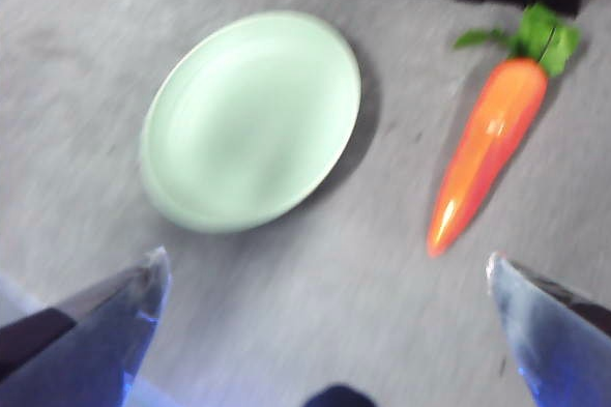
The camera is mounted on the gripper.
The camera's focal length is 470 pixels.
Question: How far is it from the fingertips to the green plate at column 249, row 122? Use a full sentence.
Answer: Distance from the claw tips to the green plate at column 249, row 122 is estimated at 30.3 cm.

Question: How far should the end effector advance along its axis to be level with the carrot at column 512, row 96? Use a full sentence.
Answer: The carrot at column 512, row 96 lies ahead of the gripper tips, along the gripper axis, by 19.3 cm.

Question: To center the carrot at column 512, row 96 on the gripper's axis, what sideways and vertical motion is required? Use a full sentence.
Answer: To center the carrot at column 512, row 96 on the tool axis, the gripper moves 12.0 cm to the right and 0.9 cm up.

